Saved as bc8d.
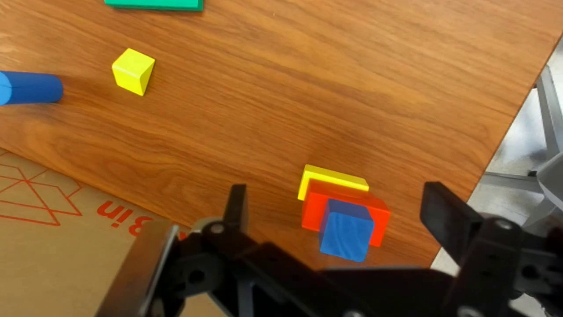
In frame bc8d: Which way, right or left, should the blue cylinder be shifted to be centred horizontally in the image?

right

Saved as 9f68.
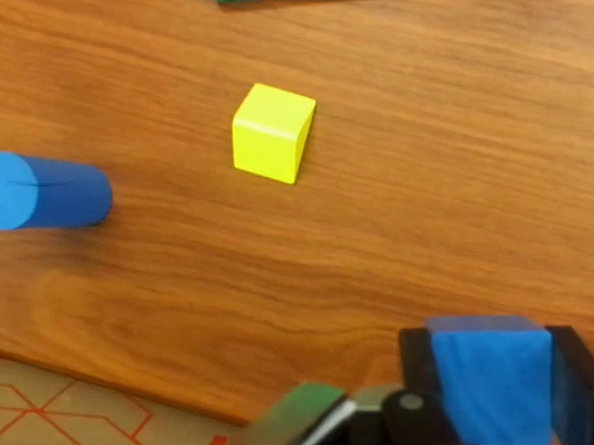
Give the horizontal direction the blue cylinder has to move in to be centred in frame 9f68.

right

